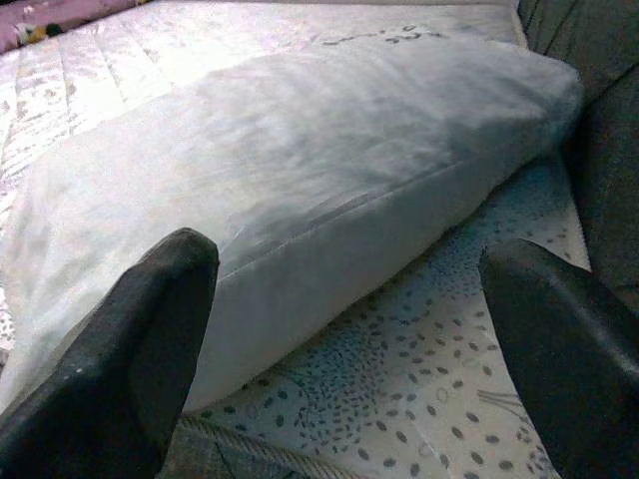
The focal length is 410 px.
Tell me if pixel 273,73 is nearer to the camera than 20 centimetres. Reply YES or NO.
NO.
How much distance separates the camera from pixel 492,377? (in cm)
29.9
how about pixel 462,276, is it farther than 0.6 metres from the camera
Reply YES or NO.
NO.
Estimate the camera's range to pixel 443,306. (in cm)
35.0
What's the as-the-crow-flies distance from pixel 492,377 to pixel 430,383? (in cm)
4.6
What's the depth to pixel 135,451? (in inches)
2.5
